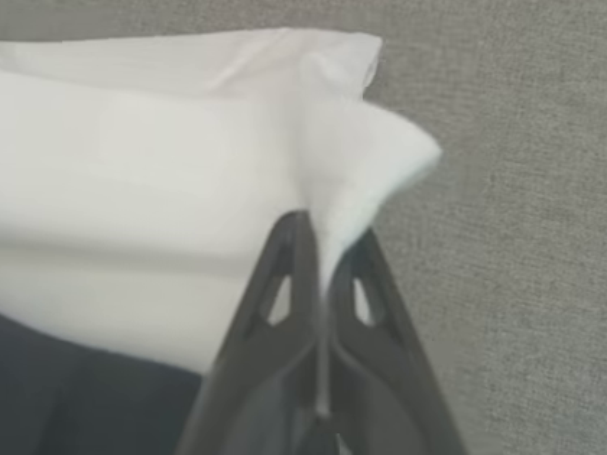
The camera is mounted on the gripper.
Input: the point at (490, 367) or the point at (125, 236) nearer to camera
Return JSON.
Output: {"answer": "point at (125, 236)"}
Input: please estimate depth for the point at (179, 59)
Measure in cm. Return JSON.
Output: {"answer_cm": 24.0}
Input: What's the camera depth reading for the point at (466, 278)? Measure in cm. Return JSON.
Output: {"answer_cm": 22.9}
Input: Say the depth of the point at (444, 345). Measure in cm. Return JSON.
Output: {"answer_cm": 22.3}
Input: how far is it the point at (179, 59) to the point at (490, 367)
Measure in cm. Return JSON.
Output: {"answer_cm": 14.1}
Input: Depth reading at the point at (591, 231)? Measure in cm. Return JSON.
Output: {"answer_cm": 23.0}
